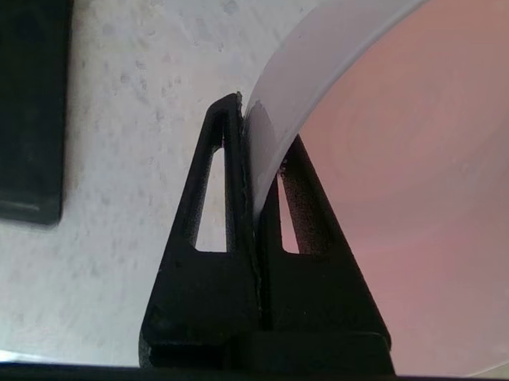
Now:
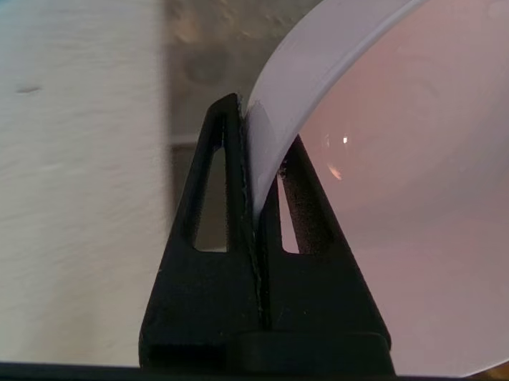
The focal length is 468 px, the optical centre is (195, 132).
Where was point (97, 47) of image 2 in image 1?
out of view
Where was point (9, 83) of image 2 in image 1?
out of view
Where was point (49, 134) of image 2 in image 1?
out of view
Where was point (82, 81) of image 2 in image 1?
out of view
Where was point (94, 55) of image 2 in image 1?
out of view
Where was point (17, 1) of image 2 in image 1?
out of view
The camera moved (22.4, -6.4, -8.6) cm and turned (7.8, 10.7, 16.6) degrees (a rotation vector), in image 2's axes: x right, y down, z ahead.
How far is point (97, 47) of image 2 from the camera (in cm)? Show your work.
Match in image 1: out of view, so can't triangulate
Estimated depth ≈ 27.5 cm
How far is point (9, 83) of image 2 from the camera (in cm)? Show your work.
Match in image 1: out of view, so can't triangulate
Estimated depth ≈ 26.8 cm
